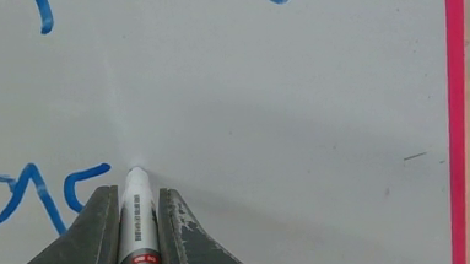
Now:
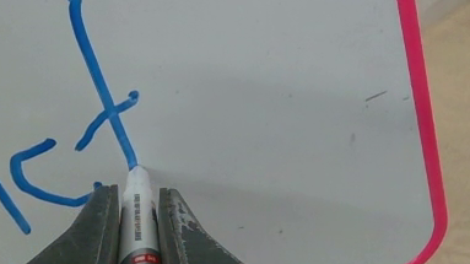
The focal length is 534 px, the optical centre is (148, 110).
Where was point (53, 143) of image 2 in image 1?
[108, 167]
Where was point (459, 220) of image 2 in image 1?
out of view
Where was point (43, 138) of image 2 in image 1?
[99, 162]
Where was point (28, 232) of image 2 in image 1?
hidden
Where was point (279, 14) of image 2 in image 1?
[334, 70]
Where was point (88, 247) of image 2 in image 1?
on the gripper
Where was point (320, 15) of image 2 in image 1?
[373, 75]
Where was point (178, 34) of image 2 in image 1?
[239, 79]
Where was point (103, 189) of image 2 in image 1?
on the gripper
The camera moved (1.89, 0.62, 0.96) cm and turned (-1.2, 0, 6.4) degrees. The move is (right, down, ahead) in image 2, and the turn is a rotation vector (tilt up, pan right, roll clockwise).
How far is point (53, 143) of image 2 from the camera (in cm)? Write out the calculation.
Match in image 1: (108, 167)
Lens distortion: small
Without the rotation = (108, 167) rotated by (1.2, 0, -6.4) degrees = (114, 160)
Disparity in x = 114 - 53 = 61 px
Pixels from centre = 114 - 148 = -34 px
Depth = (focal length * move right - pixels from centre * move ahead) / disparity = (534 * 1.89 - (-34) * 0.96) / 61 = (1009.26 - (-32.64)) / 61 = 1041.9 / 61 = 17.1 cm
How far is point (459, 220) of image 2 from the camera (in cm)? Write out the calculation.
Match in image 1: out of view, so can't triangulate
Estimated depth: about 27.1 cm
